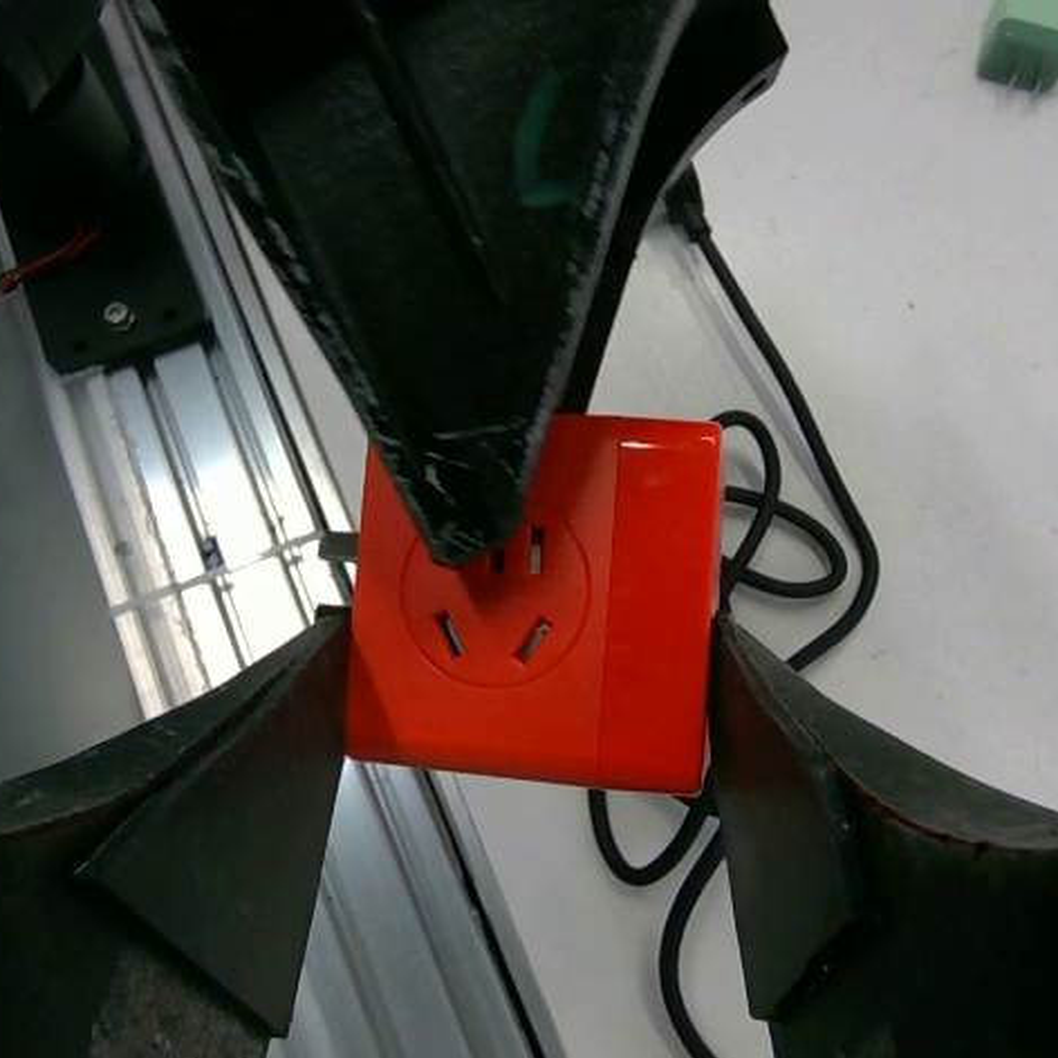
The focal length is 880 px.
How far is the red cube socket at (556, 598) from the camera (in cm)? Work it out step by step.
Real span ≈ 5.6 cm
Opposite edges: (357, 584), (713, 610)
Apparent span = √((713 − 357)² + (610 − 584)²) = 357 px
Depth = focal length × real span / apparent span = 880 × 5.6 / 357 = 13.8 cm
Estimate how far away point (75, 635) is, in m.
0.350
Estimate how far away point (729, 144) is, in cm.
44.2
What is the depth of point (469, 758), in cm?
13.9
